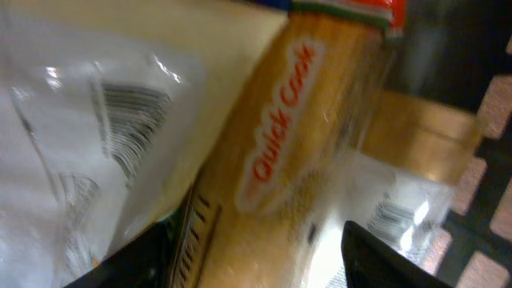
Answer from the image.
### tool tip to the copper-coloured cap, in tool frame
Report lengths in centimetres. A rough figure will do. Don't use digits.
right six centimetres / up three centimetres / forward one centimetre

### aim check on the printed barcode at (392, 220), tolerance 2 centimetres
no

